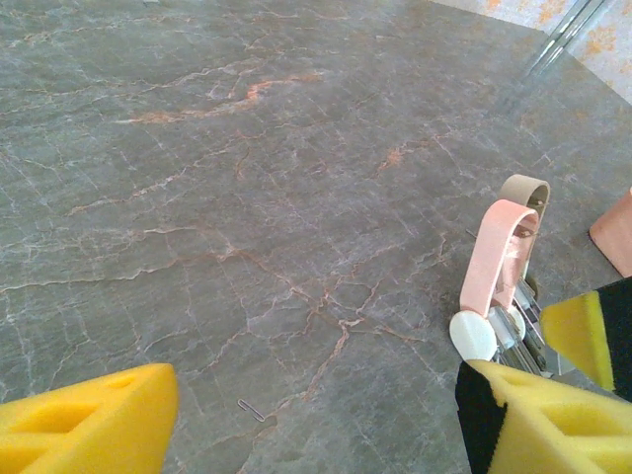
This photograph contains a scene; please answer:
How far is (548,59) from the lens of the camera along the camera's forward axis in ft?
2.005

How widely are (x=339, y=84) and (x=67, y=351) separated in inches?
11.04

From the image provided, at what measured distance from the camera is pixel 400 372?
0.182 m

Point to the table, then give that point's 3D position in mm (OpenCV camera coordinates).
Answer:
[197,148], at (-66, -52, 227)

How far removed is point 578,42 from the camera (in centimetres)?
72.7

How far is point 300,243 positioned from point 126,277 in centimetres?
8.7

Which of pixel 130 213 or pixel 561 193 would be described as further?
pixel 561 193

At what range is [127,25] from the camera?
0.912 ft

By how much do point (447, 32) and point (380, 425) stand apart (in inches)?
20.84

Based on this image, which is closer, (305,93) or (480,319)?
(480,319)

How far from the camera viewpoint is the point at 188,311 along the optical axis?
6.53 inches

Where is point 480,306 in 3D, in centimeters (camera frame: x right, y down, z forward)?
(8.2, 3.3, 18.8)

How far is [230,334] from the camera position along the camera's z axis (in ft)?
0.545

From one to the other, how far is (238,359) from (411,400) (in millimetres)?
81

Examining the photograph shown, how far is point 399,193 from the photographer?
0.266 m

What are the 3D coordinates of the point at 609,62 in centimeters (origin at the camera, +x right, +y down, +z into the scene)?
(53.2, -31.2, 68.7)

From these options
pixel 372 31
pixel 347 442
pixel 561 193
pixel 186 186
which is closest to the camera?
pixel 347 442

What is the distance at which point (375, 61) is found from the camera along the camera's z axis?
38.5 cm
